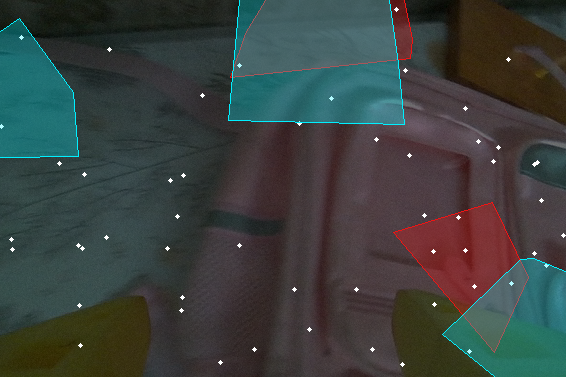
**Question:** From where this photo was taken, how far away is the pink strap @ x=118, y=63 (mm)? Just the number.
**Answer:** 256

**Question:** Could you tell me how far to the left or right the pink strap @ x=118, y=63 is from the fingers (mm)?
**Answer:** 103 left

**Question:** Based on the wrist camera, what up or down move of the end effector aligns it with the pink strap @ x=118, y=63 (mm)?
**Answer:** 30 up

